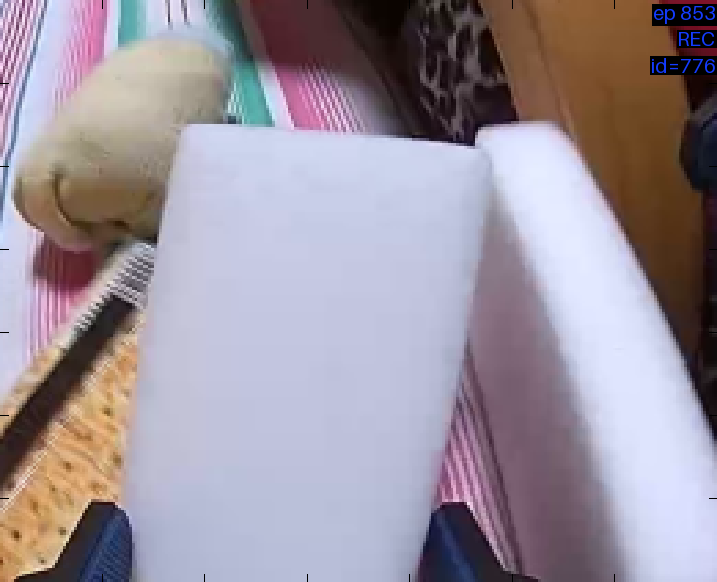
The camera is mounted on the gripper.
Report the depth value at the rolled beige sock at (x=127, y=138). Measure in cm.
16.6
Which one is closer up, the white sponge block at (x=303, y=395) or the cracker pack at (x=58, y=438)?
white sponge block
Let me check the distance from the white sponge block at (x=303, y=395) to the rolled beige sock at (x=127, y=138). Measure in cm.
10.1
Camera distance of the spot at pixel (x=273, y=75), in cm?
23.9
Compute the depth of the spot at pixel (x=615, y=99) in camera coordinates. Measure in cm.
12.5
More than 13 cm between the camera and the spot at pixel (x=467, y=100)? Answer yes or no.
Yes.
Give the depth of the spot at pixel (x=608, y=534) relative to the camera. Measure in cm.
8.4
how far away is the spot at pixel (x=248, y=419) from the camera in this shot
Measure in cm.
10.3
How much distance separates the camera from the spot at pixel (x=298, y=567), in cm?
9.8
